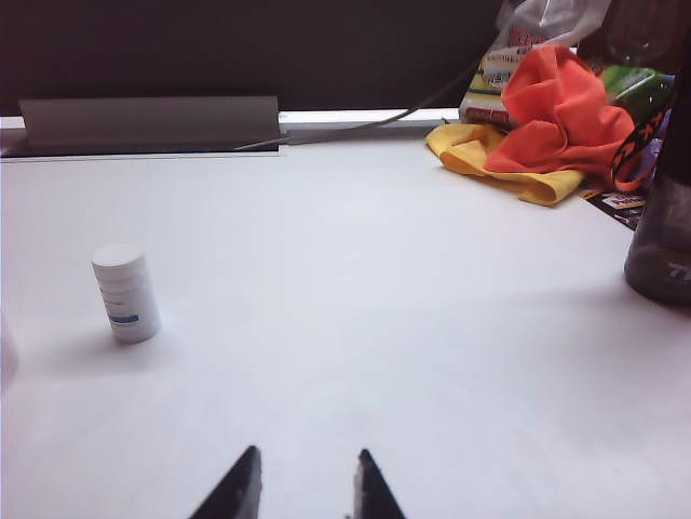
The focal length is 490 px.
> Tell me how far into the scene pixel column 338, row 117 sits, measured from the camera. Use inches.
32.4 inches.
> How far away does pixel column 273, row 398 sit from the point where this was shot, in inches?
12.0 inches.
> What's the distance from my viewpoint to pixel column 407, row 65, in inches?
30.6 inches.
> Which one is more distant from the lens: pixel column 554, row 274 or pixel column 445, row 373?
Pixel column 554, row 274.
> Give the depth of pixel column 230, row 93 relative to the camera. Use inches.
30.1 inches.
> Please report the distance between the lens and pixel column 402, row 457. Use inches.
10.6 inches.
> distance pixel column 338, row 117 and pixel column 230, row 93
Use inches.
7.0 inches.
